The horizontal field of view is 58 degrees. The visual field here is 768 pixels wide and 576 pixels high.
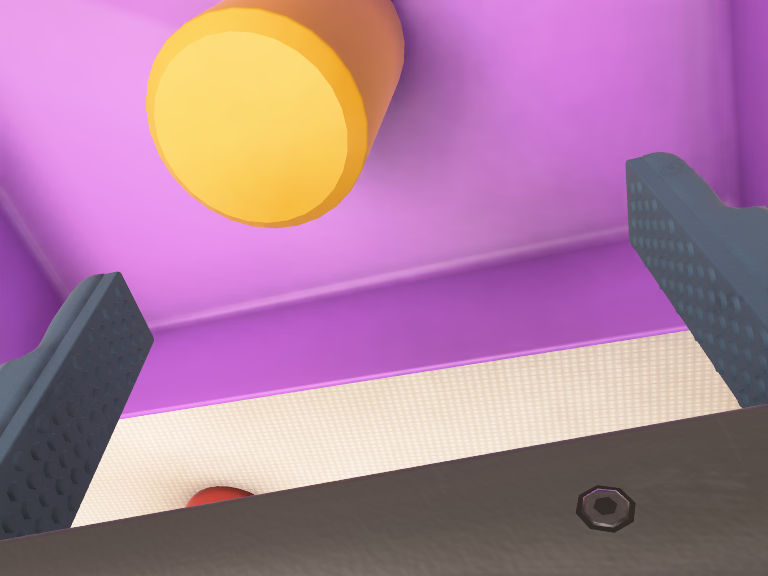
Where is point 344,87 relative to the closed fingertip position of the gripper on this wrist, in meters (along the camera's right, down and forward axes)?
(-0.008, -0.044, 0.022)

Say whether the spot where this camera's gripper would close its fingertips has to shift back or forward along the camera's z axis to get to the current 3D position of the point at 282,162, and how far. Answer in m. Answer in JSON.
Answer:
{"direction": "forward", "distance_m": 0.033}

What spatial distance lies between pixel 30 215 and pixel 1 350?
65 millimetres

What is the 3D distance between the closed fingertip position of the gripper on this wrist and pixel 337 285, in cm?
17.0

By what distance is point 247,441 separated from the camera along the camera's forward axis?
1.291 ft

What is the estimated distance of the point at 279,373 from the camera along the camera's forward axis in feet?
0.924

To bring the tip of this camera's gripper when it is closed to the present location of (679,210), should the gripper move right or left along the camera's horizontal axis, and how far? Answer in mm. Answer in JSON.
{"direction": "right", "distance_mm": 54}

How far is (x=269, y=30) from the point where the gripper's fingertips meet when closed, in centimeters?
6.4

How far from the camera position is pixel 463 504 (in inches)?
2.41

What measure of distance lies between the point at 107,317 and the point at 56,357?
18 mm

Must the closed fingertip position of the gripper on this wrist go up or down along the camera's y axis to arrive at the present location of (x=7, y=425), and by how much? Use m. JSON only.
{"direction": "down", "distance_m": 0.030}

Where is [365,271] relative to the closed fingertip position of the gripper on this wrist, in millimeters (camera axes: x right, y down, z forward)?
(-6, 0, 163)

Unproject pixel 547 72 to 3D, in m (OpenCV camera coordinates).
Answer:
(0.061, -0.080, 0.257)

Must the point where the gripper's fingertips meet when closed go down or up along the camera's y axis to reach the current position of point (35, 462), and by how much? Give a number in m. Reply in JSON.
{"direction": "down", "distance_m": 0.035}

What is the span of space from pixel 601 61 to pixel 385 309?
0.426ft

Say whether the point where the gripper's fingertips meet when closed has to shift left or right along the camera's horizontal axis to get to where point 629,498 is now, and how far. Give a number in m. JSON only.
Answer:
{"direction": "right", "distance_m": 0.023}

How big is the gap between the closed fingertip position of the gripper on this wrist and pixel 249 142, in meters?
0.056

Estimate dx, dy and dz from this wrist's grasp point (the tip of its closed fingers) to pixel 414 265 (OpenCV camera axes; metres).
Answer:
(0.016, -0.003, 0.158)

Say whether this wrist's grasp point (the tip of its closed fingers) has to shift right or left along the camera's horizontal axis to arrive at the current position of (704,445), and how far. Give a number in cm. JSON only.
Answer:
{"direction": "right", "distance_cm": 3.1}

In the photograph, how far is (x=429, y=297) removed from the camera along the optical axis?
29.5 cm
